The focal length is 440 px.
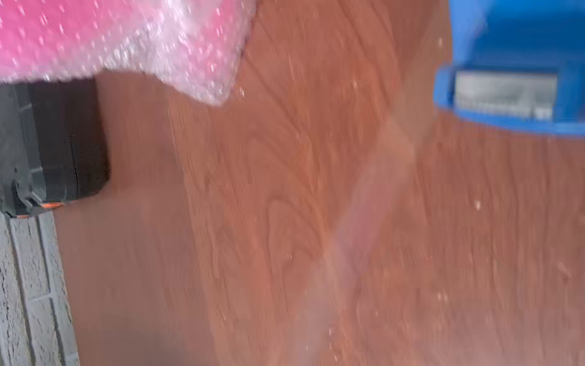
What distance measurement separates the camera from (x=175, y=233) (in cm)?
36.8

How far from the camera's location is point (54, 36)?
0.688ft

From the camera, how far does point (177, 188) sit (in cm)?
35.4

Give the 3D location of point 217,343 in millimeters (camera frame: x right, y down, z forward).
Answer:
(-60, 118, 337)

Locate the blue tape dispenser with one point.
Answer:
(575, 12)

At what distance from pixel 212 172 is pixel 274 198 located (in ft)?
0.229

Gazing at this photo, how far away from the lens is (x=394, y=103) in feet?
0.610

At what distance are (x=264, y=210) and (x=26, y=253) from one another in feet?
2.207

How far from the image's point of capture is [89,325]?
0.637 metres

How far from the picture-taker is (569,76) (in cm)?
10.3

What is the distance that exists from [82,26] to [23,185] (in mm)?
334

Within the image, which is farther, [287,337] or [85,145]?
[85,145]

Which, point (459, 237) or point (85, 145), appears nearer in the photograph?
point (459, 237)

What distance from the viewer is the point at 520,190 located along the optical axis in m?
0.153

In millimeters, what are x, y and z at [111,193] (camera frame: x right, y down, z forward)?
(-204, 12, 476)

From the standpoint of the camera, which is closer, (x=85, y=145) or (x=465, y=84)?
(x=465, y=84)

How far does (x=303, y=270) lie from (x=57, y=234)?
24.77 inches

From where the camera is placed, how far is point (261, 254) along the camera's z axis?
27.6 cm
